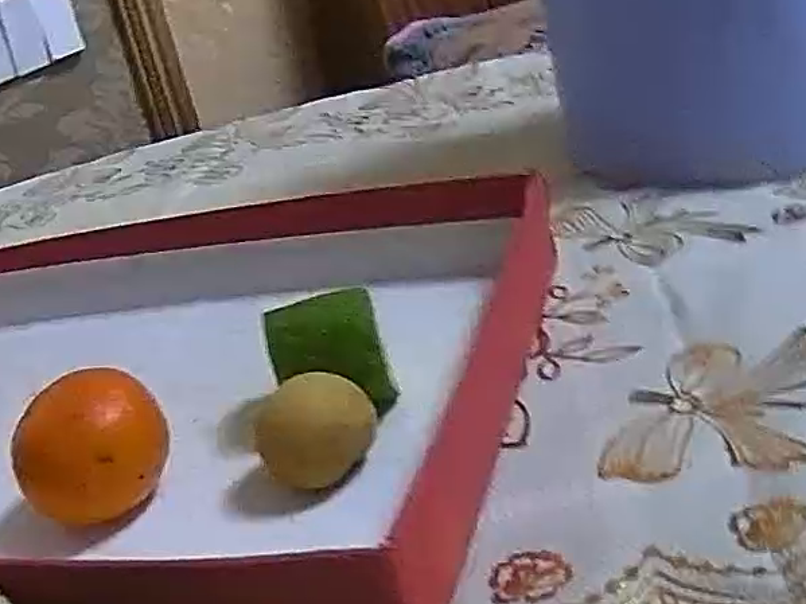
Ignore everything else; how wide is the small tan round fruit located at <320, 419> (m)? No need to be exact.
0.03 m
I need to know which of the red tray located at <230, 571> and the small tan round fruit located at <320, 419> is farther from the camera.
the small tan round fruit
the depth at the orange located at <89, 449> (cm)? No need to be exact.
24 cm
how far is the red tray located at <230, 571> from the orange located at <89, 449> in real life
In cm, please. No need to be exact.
8 cm
